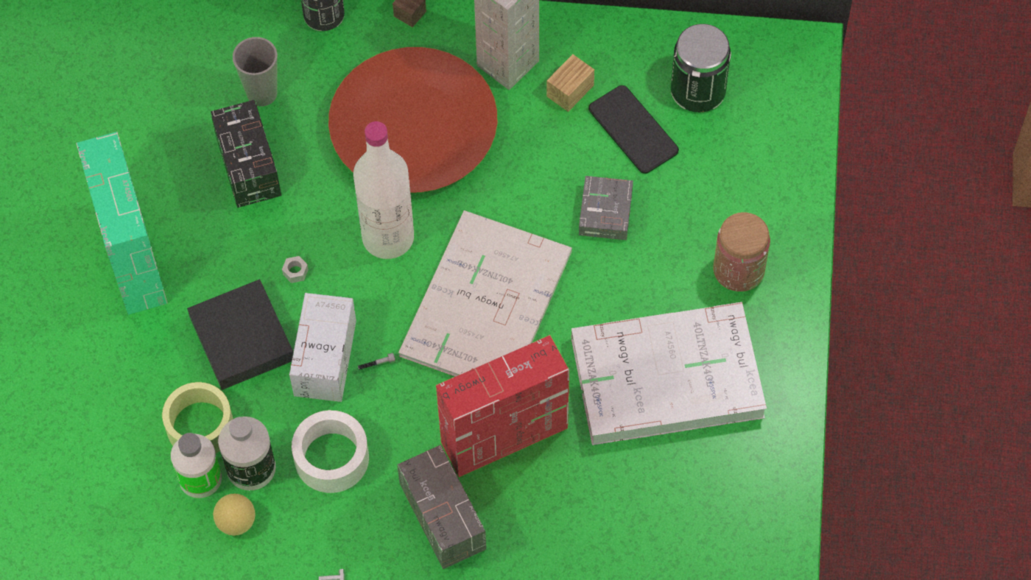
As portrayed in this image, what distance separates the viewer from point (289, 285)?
11.779ft

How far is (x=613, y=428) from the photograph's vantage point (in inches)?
135.75

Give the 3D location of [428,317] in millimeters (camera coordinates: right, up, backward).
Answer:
(-124, -39, -3551)

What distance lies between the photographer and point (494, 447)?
3.420 metres

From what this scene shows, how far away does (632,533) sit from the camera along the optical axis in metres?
3.414

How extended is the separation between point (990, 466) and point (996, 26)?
0.921 m

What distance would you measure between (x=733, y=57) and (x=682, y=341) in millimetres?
502

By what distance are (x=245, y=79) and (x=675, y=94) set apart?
2.089 ft

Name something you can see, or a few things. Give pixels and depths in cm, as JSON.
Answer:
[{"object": "box", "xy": [246, 153], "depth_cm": 360.5}, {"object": "phone", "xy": [633, 129], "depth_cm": 369.4}]

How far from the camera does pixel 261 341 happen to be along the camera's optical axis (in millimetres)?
3516

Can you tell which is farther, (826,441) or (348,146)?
(826,441)

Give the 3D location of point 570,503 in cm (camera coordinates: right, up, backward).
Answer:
(7.6, -29.5, -343.5)

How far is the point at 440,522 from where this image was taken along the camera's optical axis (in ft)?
10.980

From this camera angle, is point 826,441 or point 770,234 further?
point 826,441

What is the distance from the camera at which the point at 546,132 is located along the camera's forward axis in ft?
12.145

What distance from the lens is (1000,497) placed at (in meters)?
4.351

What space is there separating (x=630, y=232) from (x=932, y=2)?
4.701 feet
